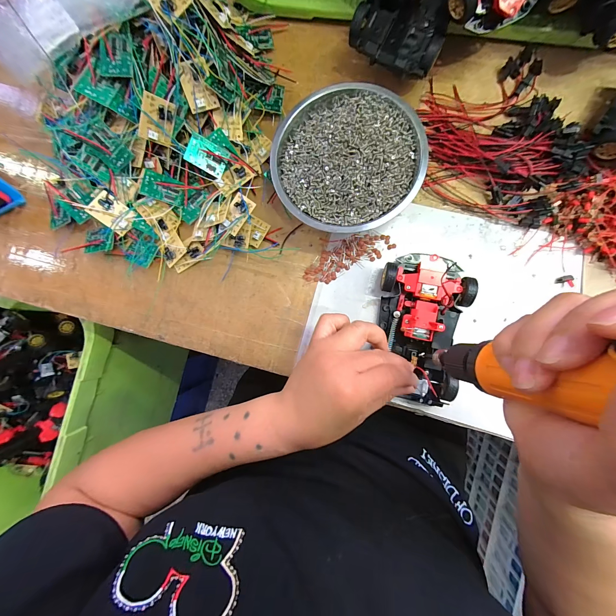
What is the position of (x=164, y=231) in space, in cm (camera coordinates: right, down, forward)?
(-16.4, -8.8, 31.5)

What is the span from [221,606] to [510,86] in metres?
0.493

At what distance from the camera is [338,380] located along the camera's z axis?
0.672ft

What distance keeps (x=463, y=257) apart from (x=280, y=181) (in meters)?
0.205

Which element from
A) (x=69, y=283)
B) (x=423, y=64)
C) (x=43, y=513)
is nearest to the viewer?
(x=43, y=513)

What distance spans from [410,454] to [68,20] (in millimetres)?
552

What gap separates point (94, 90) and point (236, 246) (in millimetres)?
193

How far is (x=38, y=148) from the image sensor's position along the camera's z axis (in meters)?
0.374

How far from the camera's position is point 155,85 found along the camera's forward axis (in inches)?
10.56

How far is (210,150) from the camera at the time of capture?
0.292 m

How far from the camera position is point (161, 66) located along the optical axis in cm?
26.9

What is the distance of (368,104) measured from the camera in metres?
0.263

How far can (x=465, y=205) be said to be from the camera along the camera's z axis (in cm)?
29.3

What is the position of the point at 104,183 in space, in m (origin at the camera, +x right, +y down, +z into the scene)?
(-0.217, -0.132, 0.294)

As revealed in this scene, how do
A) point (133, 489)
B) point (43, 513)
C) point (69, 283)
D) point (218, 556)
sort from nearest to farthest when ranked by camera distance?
point (218, 556) → point (43, 513) → point (133, 489) → point (69, 283)

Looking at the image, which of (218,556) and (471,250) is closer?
(218,556)

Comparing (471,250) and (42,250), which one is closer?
(471,250)

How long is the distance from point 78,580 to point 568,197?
484 mm

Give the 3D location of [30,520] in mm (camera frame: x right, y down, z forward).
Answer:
(-199, 152, 198)

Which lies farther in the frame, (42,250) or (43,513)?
(42,250)

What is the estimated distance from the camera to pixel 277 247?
1.027ft

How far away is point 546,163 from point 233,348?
0.370 m

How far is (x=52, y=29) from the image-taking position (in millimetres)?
243
